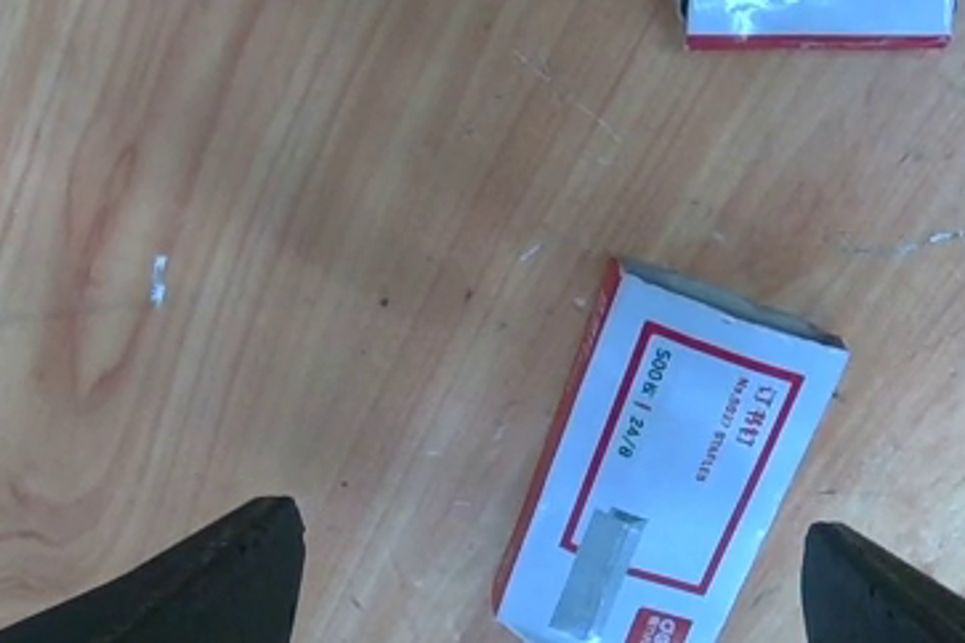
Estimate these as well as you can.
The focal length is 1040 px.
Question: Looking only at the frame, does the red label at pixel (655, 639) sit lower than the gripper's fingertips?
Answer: Yes.

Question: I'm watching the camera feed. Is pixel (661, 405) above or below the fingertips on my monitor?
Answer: Above.

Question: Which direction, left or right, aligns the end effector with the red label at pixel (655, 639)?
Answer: Right.

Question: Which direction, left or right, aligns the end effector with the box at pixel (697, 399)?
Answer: Right.

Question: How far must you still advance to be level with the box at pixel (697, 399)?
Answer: 1.0 in.

